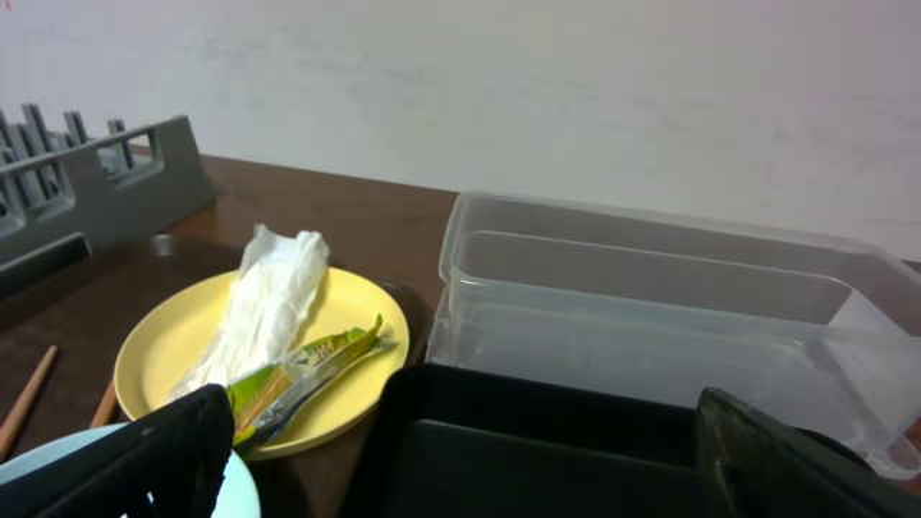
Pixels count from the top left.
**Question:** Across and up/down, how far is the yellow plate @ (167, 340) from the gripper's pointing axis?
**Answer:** 0.204 m left and 0.117 m down

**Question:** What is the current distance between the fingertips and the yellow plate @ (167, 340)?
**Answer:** 0.308 m

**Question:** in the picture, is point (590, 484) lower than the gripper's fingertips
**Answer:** yes

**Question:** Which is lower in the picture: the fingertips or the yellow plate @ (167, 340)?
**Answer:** the fingertips

